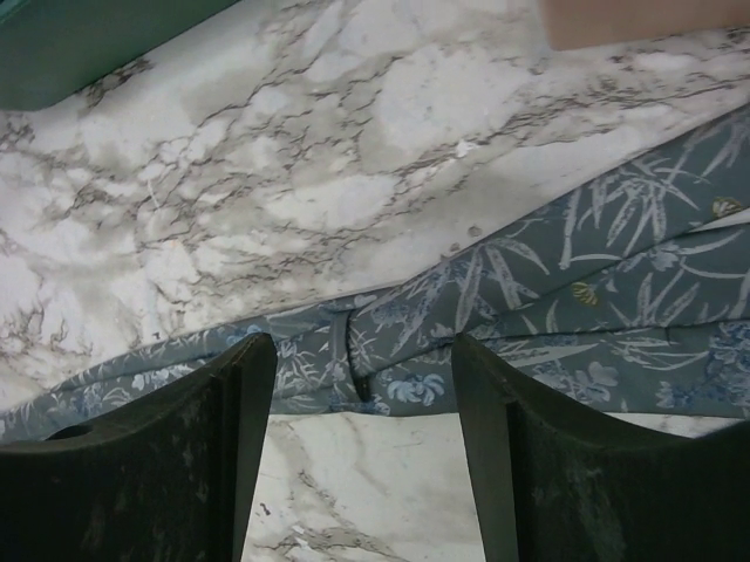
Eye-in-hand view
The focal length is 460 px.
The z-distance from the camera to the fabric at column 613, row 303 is 7.5 in.
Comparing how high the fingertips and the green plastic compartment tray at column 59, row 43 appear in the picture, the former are lower.
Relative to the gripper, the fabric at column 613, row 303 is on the right.
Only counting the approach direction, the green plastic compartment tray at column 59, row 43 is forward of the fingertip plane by 5.9 in.
